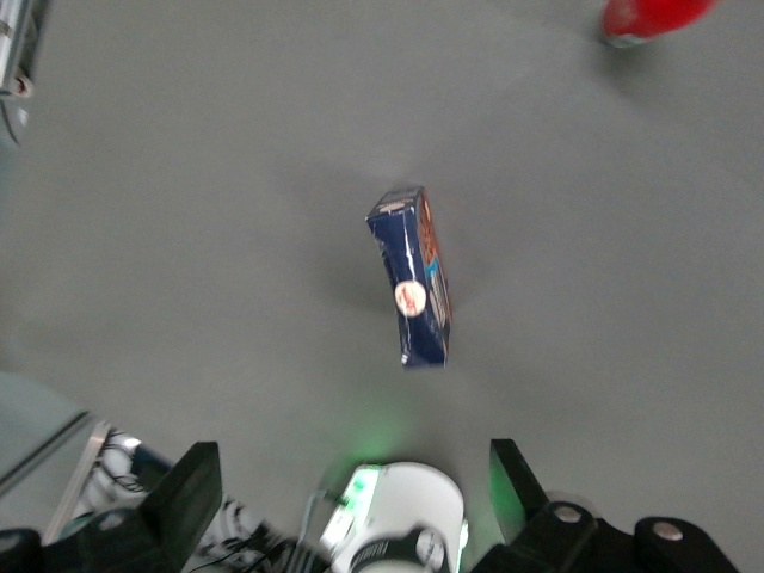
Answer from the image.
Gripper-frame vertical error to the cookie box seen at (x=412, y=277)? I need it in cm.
The TCP, moving up or down in the gripper's own frame to center on the cookie box seen at (x=412, y=277), needs to go 3.0 cm up.
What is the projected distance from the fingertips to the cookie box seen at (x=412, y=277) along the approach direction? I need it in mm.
The cookie box seen at (x=412, y=277) is 207 mm ahead.
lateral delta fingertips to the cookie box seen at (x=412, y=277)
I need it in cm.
Roughly 3.5 cm right for the cookie box seen at (x=412, y=277).
